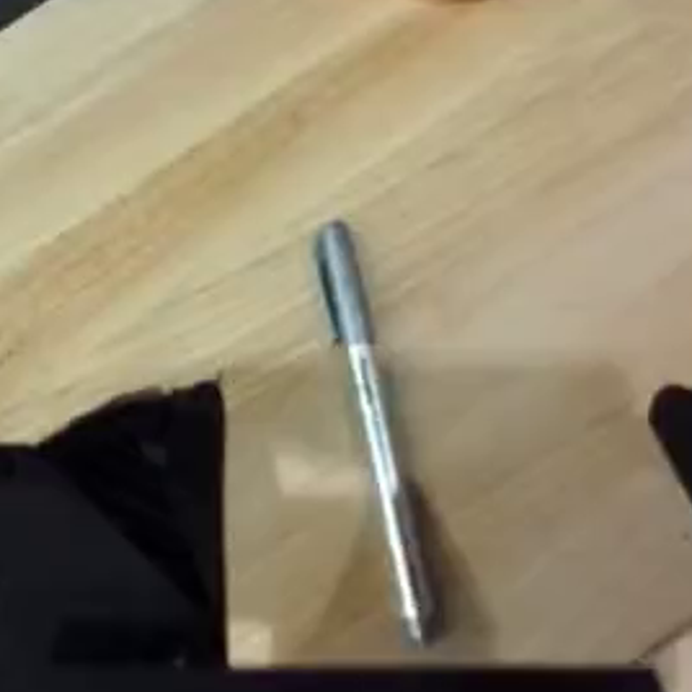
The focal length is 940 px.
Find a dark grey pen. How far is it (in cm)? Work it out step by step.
Pixel: (334, 246)
Edge pixels: (328, 226), (426, 641)
Span in pixels = sqrt((426 - 328)^2 + (641 - 226)^2) = 426 px
Actual span ≈ 14.1 cm
Depth = focal length * actual span / span in pixels = 940 * 14.1 / 426 = 31.1 cm
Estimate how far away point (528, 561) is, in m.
0.306
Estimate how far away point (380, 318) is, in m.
0.329
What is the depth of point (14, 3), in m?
1.391
